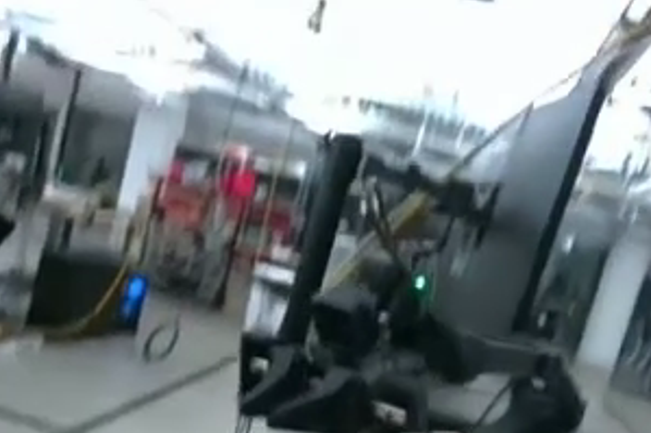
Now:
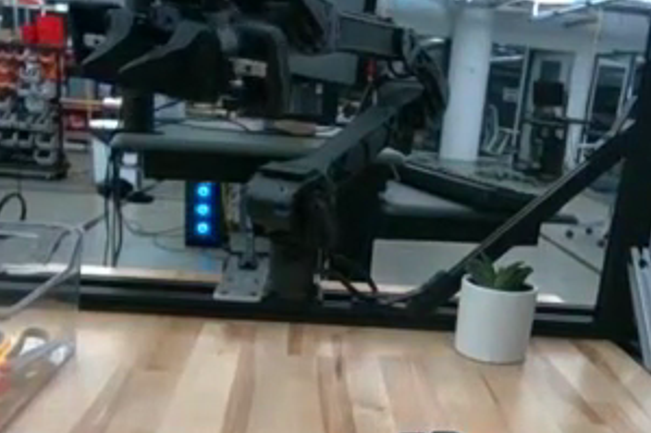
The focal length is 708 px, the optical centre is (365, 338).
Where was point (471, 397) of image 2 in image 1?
out of view
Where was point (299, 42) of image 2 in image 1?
[444, 374]
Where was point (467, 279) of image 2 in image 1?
out of view
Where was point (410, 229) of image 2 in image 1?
out of view
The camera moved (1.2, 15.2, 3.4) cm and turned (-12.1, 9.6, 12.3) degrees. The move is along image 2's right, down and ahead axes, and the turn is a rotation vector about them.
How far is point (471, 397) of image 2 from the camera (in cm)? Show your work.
In image 1: out of view, so can't triangulate
Estimated depth ≈ 60.9 cm
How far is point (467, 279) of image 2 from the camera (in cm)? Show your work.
In image 1: out of view, so can't triangulate
Estimated depth ≈ 71.2 cm
